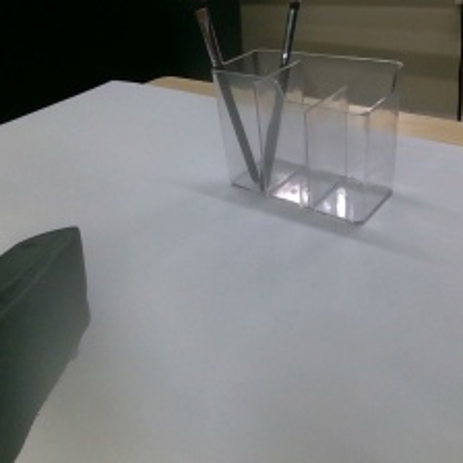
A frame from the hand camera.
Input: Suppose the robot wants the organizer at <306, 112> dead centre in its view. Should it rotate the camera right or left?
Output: right
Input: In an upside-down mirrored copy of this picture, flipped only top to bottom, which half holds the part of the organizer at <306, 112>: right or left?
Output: right
